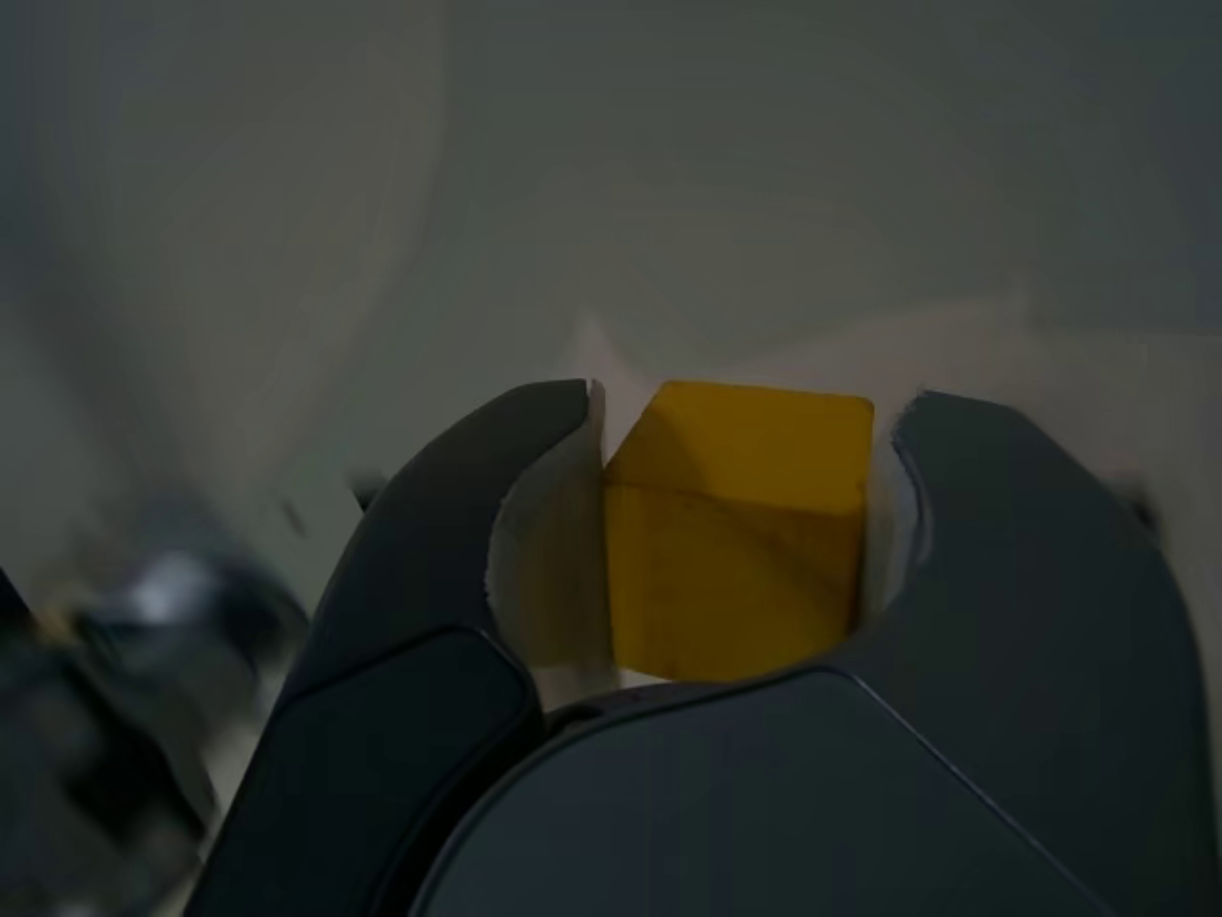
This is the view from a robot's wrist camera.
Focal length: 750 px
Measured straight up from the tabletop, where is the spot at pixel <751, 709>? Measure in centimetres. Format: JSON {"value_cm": 19.1}
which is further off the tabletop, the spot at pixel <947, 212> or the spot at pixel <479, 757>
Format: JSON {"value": "spot at pixel <479, 757>"}
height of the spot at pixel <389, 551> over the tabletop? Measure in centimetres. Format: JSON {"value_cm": 17.9}
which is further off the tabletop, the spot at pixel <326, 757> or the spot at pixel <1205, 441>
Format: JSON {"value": "spot at pixel <326, 757>"}
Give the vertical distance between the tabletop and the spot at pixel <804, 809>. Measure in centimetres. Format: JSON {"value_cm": 19.9}
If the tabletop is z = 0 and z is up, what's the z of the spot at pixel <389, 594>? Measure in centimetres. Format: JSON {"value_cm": 18.4}
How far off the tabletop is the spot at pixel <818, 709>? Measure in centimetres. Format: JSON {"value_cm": 19.0}
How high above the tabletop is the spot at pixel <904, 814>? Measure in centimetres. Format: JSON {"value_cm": 19.8}
